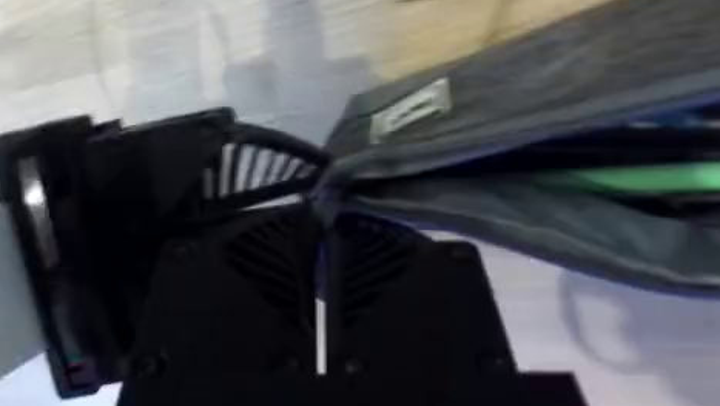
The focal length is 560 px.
Pixel [390, 394] is how far from the camera? -> 10.3 centimetres.
Depth reading at pixel [213, 131]? -> 19.9 centimetres.
please estimate depth for pixel [443, 62] -> 27.8 centimetres.
